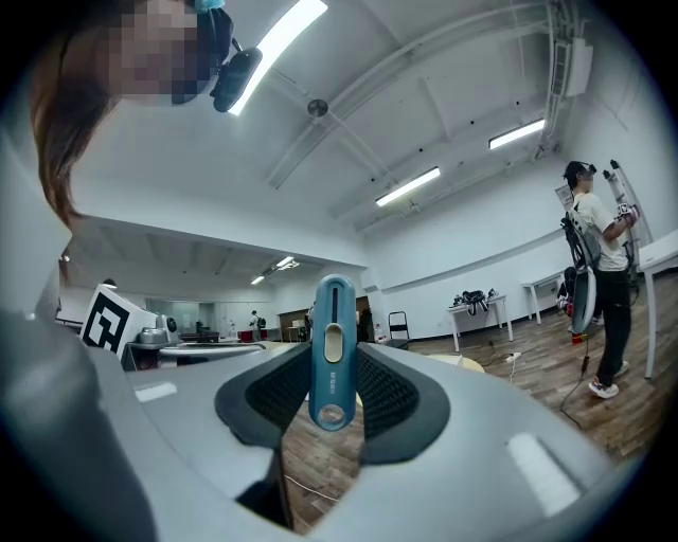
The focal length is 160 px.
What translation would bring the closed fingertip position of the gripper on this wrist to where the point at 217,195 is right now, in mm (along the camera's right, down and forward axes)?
(-1524, -975, 1594)

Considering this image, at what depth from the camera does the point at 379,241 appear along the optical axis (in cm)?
389.9

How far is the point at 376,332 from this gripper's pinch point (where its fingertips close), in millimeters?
3225

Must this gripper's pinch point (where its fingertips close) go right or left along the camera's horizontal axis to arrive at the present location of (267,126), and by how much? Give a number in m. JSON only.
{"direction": "left", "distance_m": 0.847}

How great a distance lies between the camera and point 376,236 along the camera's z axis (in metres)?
3.974

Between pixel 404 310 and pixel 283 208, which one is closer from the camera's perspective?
pixel 283 208

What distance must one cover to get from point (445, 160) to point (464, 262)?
1.906 m

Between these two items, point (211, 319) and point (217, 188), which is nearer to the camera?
point (217, 188)

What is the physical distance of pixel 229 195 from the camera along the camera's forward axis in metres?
1.825

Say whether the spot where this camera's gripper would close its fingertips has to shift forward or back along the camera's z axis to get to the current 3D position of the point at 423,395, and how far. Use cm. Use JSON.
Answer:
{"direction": "back", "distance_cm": 5.3}

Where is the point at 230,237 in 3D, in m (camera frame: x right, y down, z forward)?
(-1.281, -0.348, 1.731)

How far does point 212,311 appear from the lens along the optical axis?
15.315 ft

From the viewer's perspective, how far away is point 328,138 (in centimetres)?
182.9

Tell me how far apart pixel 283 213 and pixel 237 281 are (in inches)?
173.38

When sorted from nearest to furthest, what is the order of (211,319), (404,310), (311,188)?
1. (311,188)
2. (404,310)
3. (211,319)

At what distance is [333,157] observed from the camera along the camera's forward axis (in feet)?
7.159

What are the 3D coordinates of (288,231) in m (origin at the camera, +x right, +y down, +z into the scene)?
(-0.734, -0.546, 2.413)

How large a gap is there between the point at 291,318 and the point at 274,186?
14.886ft

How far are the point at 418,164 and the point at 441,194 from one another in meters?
0.841

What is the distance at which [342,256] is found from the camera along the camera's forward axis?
3.206m

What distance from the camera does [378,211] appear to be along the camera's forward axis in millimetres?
3491

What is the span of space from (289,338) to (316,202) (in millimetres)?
4765

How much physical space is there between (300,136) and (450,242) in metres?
3.196

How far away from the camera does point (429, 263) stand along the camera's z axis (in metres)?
3.066

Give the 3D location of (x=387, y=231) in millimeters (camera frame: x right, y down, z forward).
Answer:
(1266, -861, 3782)

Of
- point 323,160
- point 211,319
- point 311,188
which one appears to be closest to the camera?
point 323,160

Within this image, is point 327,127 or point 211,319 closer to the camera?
point 327,127
